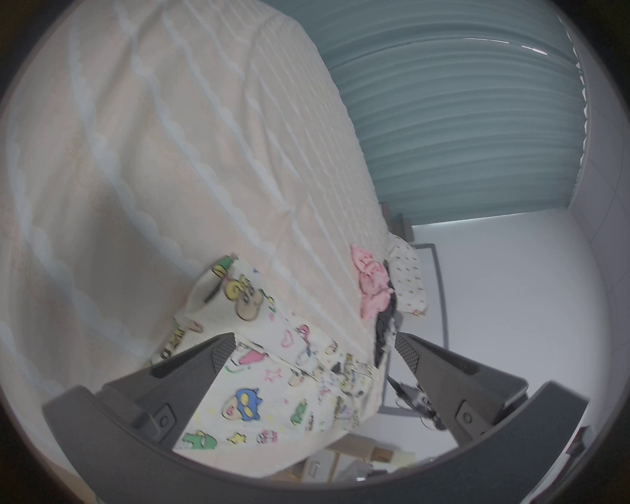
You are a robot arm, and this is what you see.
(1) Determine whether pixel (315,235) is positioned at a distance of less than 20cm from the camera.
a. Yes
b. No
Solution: b. No
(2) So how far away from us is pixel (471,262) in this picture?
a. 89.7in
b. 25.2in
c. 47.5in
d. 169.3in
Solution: c. 47.5in
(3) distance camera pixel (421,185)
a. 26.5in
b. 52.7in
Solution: b. 52.7in
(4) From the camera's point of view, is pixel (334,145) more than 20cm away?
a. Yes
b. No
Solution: a. Yes
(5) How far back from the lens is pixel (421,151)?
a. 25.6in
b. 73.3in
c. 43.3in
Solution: c. 43.3in
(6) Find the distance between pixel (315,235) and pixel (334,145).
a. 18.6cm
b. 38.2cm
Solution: b. 38.2cm
